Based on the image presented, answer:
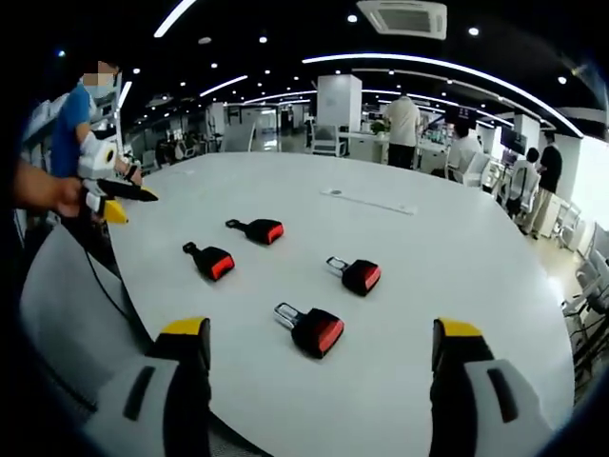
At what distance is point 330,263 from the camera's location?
32.5 cm

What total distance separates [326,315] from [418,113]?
9.870 ft

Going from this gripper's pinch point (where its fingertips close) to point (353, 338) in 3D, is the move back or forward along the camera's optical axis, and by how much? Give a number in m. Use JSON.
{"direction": "forward", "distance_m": 0.091}

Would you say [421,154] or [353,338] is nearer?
[353,338]

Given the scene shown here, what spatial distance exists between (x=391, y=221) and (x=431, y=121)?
20.846 ft

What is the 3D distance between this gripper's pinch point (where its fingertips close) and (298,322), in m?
0.107

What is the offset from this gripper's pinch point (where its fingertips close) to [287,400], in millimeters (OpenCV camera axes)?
(-29, 106, 25)

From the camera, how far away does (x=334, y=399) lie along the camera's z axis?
0.151 meters

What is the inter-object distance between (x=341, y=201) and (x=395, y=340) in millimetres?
425

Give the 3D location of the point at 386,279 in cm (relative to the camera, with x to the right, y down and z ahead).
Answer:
(11.9, 7.3, 30.1)

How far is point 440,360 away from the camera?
65mm

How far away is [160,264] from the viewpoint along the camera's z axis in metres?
0.321

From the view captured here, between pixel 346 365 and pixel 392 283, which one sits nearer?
pixel 346 365

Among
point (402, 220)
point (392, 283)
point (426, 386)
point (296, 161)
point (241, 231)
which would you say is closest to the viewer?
point (426, 386)

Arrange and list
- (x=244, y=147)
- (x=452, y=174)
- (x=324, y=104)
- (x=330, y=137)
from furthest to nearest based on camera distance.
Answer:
(x=324, y=104), (x=330, y=137), (x=452, y=174), (x=244, y=147)

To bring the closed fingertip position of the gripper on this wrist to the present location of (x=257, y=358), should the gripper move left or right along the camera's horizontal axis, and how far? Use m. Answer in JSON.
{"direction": "left", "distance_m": 0.067}

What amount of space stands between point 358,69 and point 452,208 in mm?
5714

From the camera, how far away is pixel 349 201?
568 millimetres

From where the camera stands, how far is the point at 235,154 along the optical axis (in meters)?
1.430

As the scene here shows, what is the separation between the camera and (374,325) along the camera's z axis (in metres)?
0.231

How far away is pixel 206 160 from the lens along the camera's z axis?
134.0cm

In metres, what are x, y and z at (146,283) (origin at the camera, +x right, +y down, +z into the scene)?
(-0.312, 0.093, 0.273)

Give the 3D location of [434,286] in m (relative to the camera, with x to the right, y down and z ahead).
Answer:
(0.201, 0.086, 0.280)

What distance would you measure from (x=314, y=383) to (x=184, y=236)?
1.376 feet

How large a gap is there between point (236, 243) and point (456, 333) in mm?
390

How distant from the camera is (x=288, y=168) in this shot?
3.009 ft

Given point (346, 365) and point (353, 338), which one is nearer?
point (346, 365)
